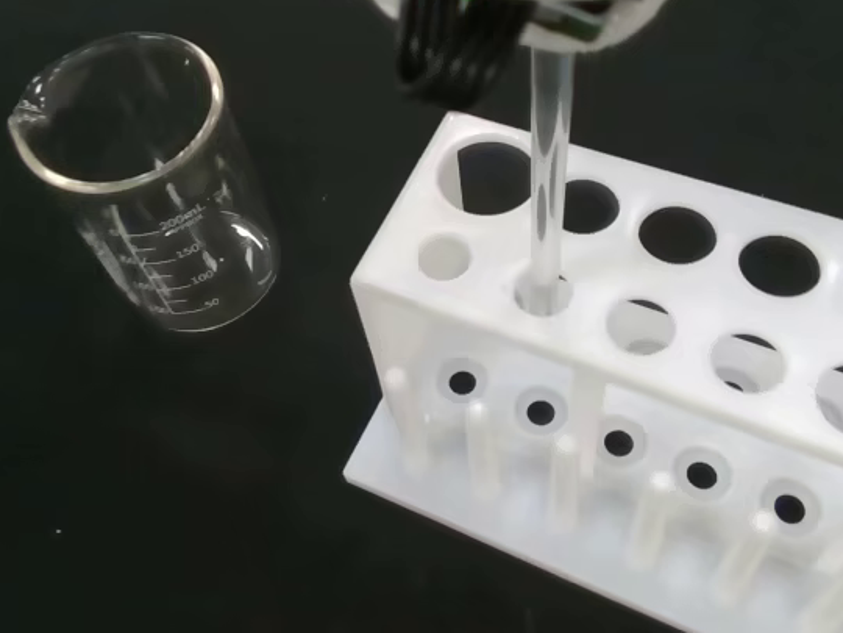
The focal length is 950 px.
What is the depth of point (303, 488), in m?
0.34
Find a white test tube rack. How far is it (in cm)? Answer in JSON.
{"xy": [668, 400], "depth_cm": 25.5}
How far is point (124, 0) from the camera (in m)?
0.49
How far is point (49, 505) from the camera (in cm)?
34.6
